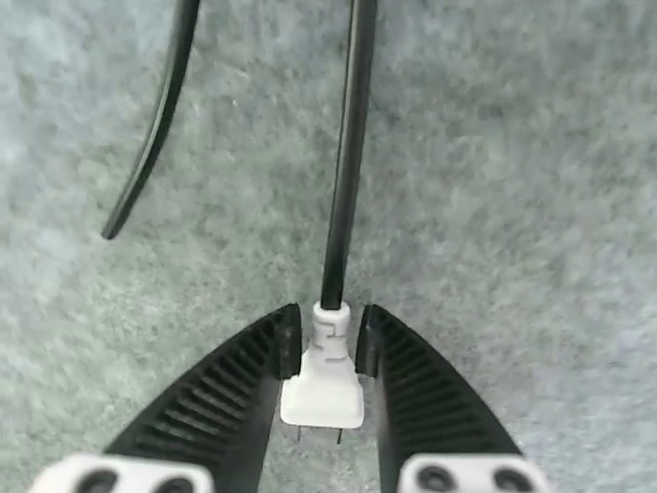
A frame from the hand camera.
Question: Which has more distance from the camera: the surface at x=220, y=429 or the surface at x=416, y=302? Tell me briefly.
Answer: The surface at x=416, y=302.

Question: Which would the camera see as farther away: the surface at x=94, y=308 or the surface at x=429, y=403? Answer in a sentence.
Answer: The surface at x=94, y=308 lies farther out.

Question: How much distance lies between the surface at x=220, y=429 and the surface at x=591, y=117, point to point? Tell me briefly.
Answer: Close to 10.7 cm.

